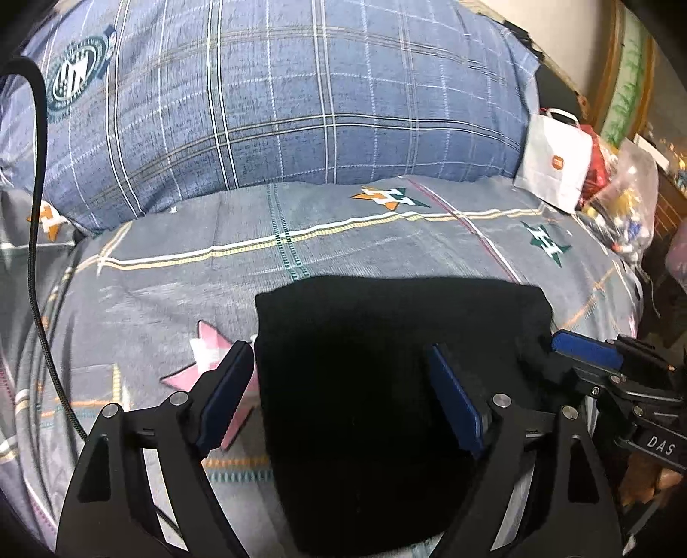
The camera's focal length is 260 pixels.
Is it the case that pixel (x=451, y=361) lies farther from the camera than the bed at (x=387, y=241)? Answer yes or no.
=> no
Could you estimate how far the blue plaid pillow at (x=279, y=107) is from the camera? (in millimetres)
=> 307 millimetres
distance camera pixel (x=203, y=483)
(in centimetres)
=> 4.3 centimetres
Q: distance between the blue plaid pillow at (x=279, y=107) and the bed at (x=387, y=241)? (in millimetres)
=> 243 millimetres
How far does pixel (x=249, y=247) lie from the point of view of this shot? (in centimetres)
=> 25.0 centimetres
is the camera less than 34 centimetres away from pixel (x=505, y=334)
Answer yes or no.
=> yes
